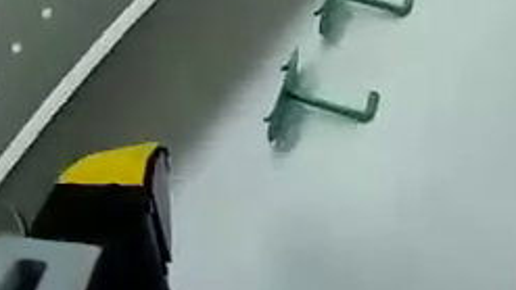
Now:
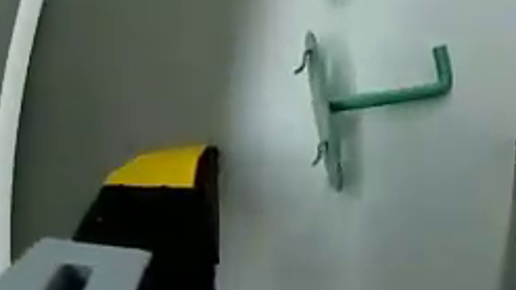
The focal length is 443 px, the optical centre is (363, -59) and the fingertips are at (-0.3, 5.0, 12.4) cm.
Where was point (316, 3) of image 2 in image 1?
[312, 42]
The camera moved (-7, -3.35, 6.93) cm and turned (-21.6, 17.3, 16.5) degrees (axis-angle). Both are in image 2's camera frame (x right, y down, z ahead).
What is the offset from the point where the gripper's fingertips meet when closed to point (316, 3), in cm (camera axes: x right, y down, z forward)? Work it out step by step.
Same point in image 1: (312, 42)
Lens distortion: small
Corrected for the turn = (312, 42) rotated by (21.6, -17.3, -16.5) degrees = (179, -94)
Disparity in x = 179 - 316 = -137 px
Pixels from centre = 179 - 363 = -184 px
Depth = (focal length * move right - pixels from centre * move ahead) / disparity = (443 * (-7) - (-184) * 6.93) / (-137) = (-3101 - (-1275.12)) / (-137) = -1825.88 / (-137) = 13.3 cm
Right of the camera = (x - centre x) * depth / focal length = (316 - 363) * 13.3 / 443 = -1.4 cm
Down from the camera = (y - centre y) * depth / focal length = (3 - (-59)) * 13.3 / 443 = 1.9 cm
Offset = (right, down, depth) - fingertips = (-1.4, 1.9, 13.3) - (-0.3, 5.0, 12.4) = (-1.1, -3.1, 0.9) cm
Between the fingers? no
